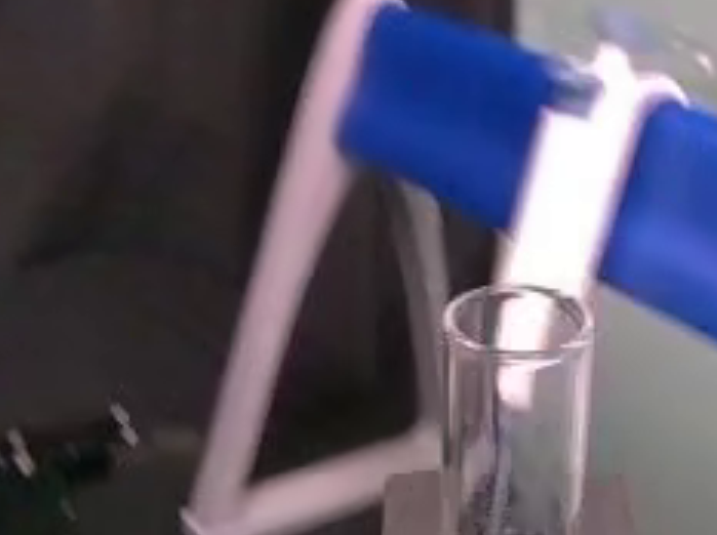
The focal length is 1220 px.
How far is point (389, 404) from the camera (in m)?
0.730
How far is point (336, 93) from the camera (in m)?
0.546
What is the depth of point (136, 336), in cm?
77.5
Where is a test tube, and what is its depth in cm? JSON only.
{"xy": [496, 321], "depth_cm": 14.3}
